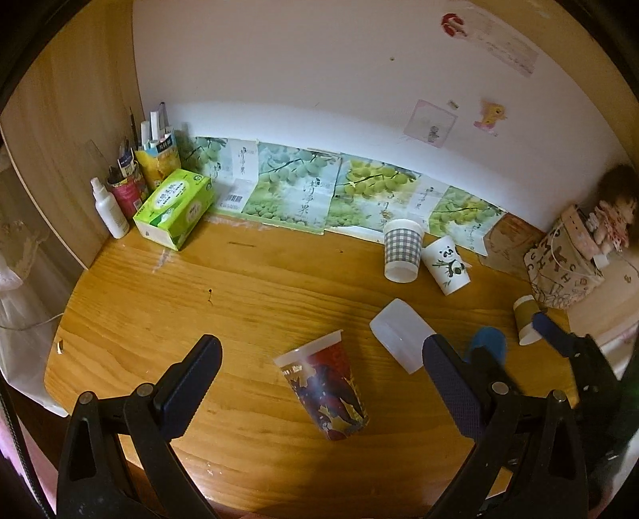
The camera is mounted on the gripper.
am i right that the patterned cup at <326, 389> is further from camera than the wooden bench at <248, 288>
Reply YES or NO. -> NO.
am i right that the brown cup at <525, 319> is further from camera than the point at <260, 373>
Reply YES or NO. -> YES.
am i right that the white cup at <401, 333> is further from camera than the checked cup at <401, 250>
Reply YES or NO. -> NO.
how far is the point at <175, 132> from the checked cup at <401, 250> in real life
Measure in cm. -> 48
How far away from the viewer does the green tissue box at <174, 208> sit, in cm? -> 32
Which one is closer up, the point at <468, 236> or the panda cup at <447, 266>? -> panda cup at <447, 266>
